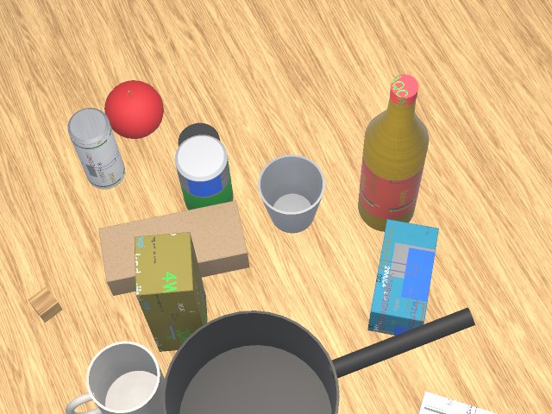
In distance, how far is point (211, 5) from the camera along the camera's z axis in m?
1.56

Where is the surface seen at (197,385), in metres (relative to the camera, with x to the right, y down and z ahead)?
(-0.098, 0.222, 1.303)

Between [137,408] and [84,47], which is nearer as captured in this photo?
[137,408]

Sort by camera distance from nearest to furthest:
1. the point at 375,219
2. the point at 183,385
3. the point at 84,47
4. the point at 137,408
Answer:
the point at 137,408 < the point at 183,385 < the point at 375,219 < the point at 84,47

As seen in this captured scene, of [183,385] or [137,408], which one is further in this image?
[183,385]

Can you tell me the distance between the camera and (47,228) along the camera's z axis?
1406 mm

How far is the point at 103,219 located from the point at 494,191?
1.732ft

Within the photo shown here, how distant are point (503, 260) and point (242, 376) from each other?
14.62 inches

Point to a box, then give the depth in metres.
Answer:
(207, 234), 1.340 metres

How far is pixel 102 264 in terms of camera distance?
4.532ft

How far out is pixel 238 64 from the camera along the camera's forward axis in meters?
1.51

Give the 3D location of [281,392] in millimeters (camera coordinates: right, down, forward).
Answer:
(7, 229, 1296)

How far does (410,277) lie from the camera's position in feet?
4.22

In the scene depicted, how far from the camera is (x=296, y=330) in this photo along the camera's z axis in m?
1.23

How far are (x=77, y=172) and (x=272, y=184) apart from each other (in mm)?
277

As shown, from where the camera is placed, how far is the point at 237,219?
4.423 feet

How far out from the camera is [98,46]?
5.022 feet

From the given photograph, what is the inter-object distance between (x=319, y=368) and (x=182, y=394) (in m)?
0.17
